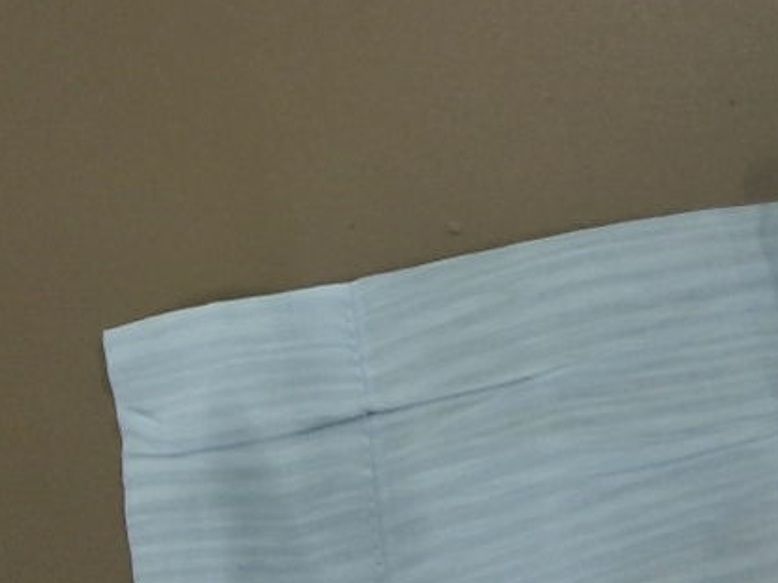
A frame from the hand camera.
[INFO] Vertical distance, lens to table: 17.5 cm
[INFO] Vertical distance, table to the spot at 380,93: 0.0 cm
